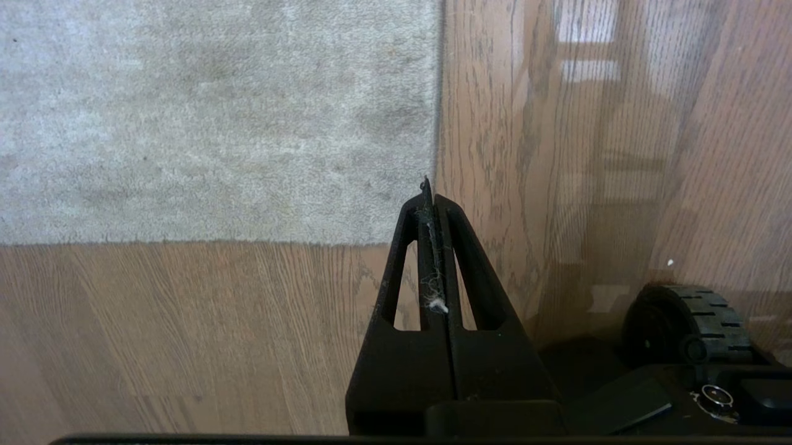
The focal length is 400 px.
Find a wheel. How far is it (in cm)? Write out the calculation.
Location: (683, 328)
Edge pixels: (623, 326), (743, 322)
Apparent size = √((743 - 623)² + (326 - 322)²) = 120 px
Physical size ≈ 13.6 cm
Distance = focal length × physical size / apparent size = 400 × 13.6 / 120 = 45.3 cm
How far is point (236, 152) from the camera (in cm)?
45.6
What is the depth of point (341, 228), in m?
0.476
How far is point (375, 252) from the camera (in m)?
0.520
